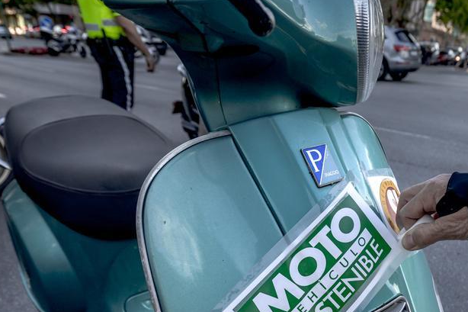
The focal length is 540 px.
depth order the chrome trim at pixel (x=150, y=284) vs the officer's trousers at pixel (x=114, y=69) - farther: the officer's trousers
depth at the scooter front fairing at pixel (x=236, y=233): 78.9 cm
